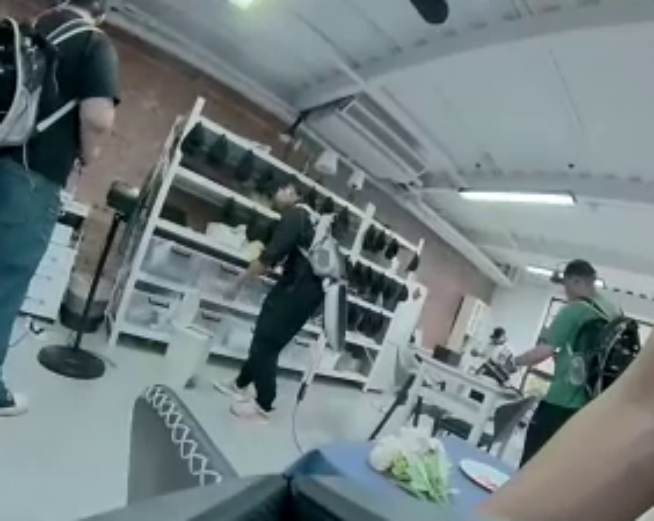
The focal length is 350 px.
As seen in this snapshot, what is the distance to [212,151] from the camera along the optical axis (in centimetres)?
272.7

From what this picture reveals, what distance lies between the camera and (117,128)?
9.156ft

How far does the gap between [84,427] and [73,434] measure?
0.085m

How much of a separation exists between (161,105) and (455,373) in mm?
3377

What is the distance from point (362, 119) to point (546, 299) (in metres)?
4.702

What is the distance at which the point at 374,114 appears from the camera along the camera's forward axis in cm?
347.7

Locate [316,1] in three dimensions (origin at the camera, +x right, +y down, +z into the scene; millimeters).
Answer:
(-38, -2003, 2450)

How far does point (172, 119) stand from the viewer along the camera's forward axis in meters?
3.107

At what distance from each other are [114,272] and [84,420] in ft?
5.622

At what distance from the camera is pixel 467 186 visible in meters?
4.190

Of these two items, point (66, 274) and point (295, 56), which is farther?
point (295, 56)

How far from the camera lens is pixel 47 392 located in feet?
4.398

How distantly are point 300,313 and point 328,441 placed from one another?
0.982 metres

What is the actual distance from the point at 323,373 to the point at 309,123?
9.260 feet

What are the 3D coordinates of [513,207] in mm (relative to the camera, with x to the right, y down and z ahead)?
(2566, -770, 4668)

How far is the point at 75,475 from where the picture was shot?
0.938m

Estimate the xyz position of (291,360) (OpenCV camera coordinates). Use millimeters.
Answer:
(-368, 1042, 3557)

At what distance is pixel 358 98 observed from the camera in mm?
3333

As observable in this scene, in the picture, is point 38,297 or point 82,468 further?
point 38,297

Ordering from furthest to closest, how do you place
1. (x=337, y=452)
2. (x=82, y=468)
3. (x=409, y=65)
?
(x=409, y=65)
(x=82, y=468)
(x=337, y=452)

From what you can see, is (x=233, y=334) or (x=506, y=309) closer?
(x=233, y=334)

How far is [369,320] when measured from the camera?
4235 millimetres

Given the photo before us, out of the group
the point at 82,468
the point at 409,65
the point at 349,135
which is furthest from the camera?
the point at 349,135
